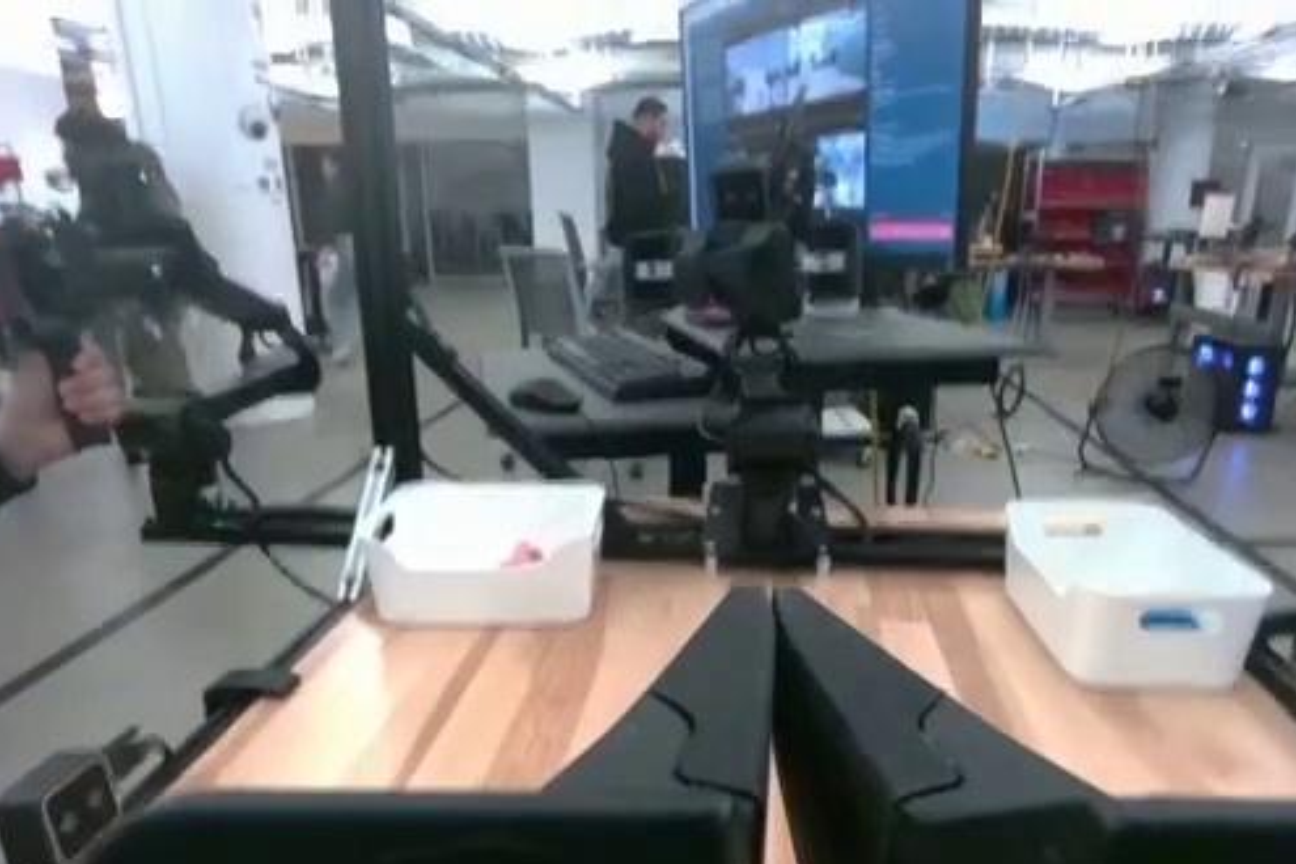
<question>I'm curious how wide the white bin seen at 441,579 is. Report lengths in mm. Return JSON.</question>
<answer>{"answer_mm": 187}</answer>
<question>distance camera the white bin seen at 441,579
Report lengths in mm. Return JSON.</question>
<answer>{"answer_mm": 687}</answer>
